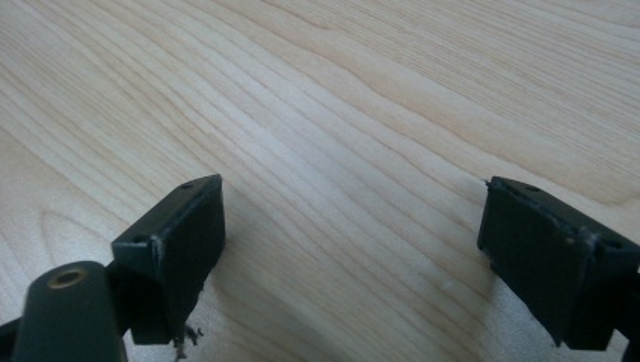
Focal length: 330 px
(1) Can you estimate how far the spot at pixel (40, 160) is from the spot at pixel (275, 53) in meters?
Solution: 0.099 meters.
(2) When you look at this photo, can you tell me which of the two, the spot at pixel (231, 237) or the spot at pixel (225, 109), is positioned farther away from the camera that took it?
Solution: The spot at pixel (225, 109).
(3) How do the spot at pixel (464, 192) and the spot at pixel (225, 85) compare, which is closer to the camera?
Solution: The spot at pixel (464, 192).
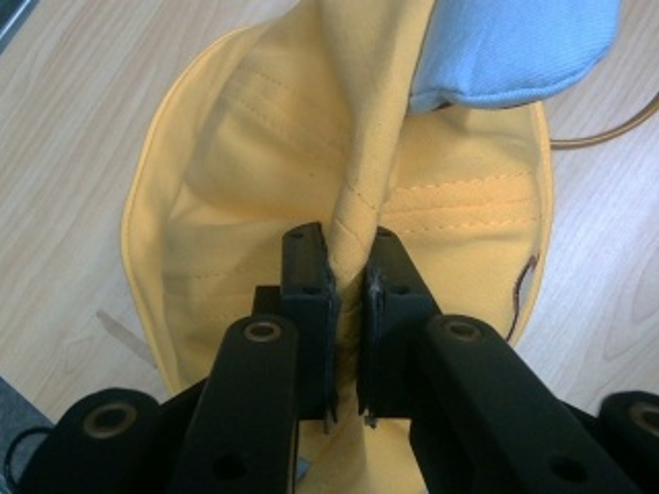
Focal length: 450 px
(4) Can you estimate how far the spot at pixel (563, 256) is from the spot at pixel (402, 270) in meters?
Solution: 0.240 meters.
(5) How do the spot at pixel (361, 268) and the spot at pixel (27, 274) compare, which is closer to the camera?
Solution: The spot at pixel (361, 268).
